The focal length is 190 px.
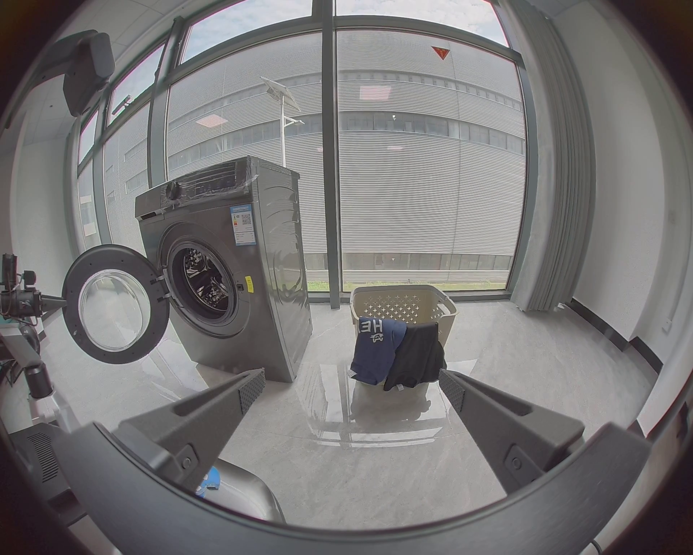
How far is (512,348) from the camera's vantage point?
2.583 ft

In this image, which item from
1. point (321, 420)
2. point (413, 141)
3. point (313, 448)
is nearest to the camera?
point (313, 448)

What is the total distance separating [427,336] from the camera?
0.571 metres

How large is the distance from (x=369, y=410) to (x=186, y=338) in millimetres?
854

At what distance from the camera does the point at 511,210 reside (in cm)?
107.9

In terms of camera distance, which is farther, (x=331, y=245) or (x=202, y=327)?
(x=331, y=245)

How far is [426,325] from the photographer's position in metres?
0.574

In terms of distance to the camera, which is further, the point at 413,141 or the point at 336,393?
the point at 413,141

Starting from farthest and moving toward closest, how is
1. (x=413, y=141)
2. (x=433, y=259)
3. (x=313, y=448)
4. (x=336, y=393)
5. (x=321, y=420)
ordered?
(x=433, y=259) > (x=413, y=141) > (x=336, y=393) > (x=321, y=420) > (x=313, y=448)

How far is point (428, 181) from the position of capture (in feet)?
3.507

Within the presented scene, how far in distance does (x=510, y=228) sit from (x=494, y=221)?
0.576ft

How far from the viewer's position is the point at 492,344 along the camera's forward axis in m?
0.846

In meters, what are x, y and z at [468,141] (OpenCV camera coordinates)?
(0.799, -0.896, 0.932)

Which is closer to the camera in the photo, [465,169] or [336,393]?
[336,393]

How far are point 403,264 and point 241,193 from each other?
3.651 ft

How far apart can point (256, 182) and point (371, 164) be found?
86.2 centimetres

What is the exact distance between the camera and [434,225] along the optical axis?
1.178 m

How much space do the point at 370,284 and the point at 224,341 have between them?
1.007 meters

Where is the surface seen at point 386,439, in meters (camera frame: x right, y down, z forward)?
(0.130, 0.538, 0.494)

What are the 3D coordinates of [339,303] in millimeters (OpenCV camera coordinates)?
(-49, 176, 1263)

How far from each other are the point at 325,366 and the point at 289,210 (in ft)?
2.264

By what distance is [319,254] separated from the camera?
1256mm

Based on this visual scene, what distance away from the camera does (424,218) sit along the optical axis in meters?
1.163
